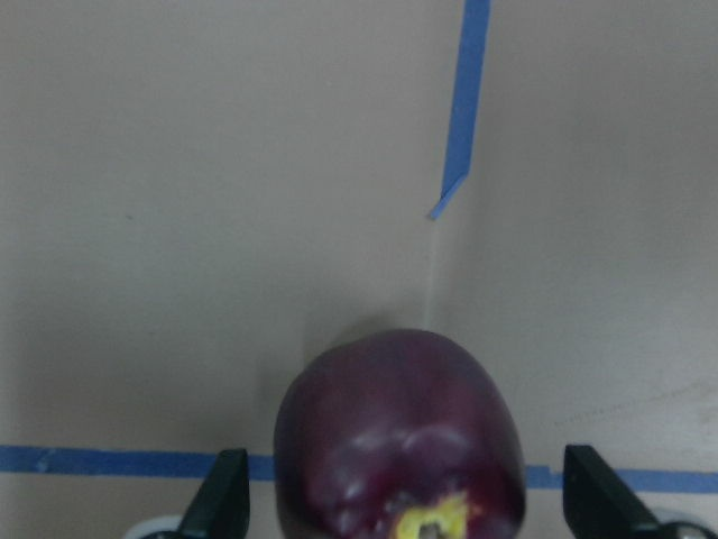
Question: How far away does the dark maroon apple seen at <397, 446> sit from the point where this was shot?
Answer: That's 144 mm.

